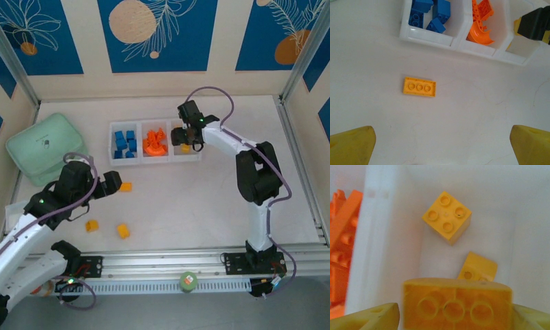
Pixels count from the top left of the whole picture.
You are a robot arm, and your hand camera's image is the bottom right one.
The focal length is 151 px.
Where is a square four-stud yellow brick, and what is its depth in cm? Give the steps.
Position in the image: (446, 216)
Opposite edges: (437, 231), (460, 203)
Size in pixels = √((460 - 437)² + (231 - 203)²) = 36 px
Physical size ≈ 3.2 cm
Distance = focal length · physical size / size in pixels = 151 · 3.2 / 36 = 13.4 cm
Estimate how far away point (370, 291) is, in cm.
9.4
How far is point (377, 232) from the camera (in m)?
0.096
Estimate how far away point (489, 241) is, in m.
0.162
